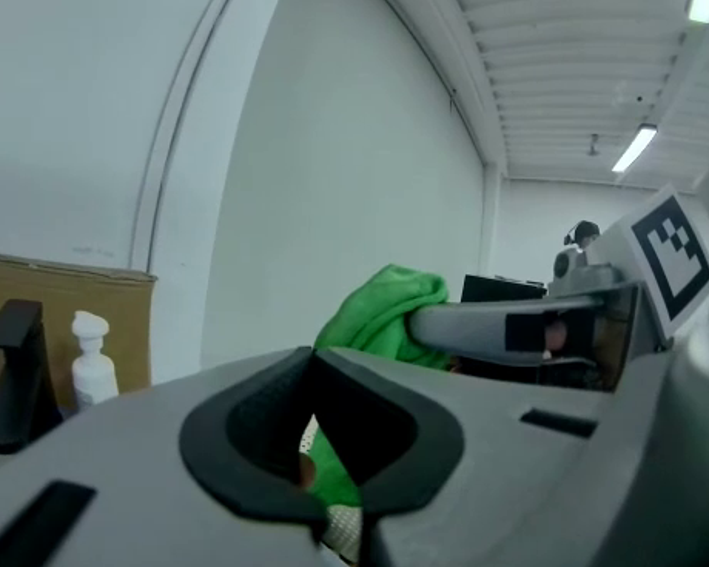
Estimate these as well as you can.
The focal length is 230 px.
[request] What is the depth value of the point at 520,201?
[reply] 395.8 centimetres
[request] What is the depth value of the point at 526,248?
[reply] 383.4 centimetres
[request] What is the depth value of the point at 207,45?
[reply] 21.2 centimetres
[request] What is the depth value of the point at 164,176?
[reply] 24.6 centimetres
[request] What is the depth value of the point at 275,202?
[reply] 62.0 centimetres
[request] What is the depth value of the point at 490,142?
[reply] 274.5 centimetres
